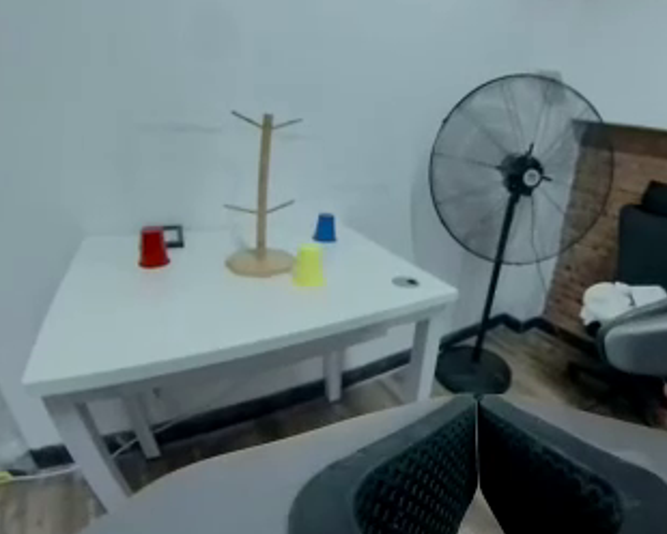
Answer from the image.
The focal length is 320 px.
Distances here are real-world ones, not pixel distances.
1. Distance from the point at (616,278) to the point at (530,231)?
56.3 cm
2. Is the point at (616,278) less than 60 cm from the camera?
no
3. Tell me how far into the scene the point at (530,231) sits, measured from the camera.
126.3 cm
